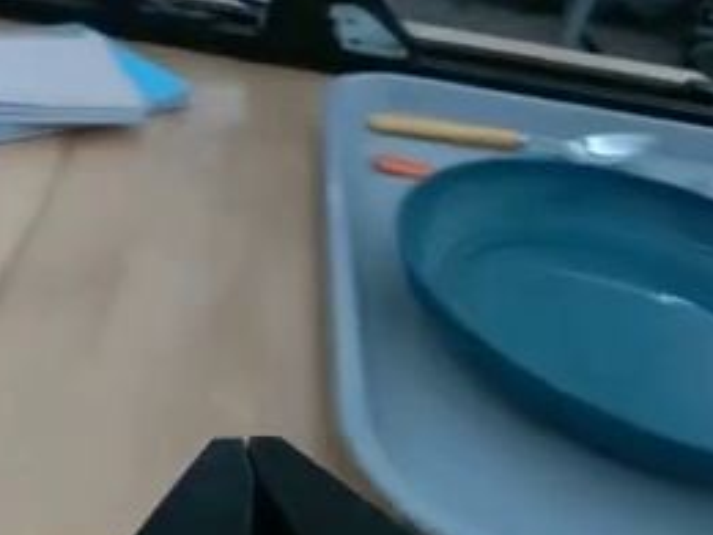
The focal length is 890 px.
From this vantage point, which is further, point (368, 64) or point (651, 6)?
point (651, 6)

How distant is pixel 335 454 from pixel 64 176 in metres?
0.224

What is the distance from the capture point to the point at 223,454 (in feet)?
0.322

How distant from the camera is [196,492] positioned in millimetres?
86

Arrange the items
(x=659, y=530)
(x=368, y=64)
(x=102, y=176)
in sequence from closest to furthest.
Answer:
(x=659, y=530) < (x=102, y=176) < (x=368, y=64)

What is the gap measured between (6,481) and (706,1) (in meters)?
4.423

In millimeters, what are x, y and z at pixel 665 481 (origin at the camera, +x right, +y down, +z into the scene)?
(114, 82, 368)

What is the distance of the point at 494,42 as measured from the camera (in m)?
0.793

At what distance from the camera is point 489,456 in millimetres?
353

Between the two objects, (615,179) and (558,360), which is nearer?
(558,360)

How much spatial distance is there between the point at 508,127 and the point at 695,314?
0.206 metres

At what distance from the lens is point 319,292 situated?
1.386ft

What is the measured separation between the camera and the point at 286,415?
1.120ft

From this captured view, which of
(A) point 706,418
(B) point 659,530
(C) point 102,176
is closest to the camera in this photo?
(B) point 659,530

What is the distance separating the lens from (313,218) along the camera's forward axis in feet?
1.592

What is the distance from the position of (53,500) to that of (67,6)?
0.473m

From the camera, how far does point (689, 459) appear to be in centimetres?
34.8

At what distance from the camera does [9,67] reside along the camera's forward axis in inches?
20.17

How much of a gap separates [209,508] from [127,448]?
235 mm

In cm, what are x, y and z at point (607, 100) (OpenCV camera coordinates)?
(17.5, -12.0, 71.1)

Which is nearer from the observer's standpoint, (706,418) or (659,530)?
(659,530)

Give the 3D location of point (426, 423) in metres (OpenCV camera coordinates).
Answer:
(0.026, 0.061, 0.360)

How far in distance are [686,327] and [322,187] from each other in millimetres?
196
